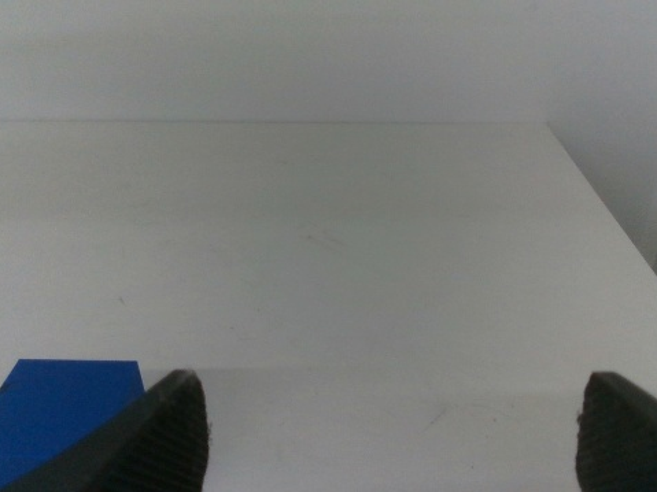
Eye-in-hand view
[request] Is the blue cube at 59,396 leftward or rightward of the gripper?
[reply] Left.
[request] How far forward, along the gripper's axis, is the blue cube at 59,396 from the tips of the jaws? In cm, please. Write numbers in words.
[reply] Eleven centimetres.
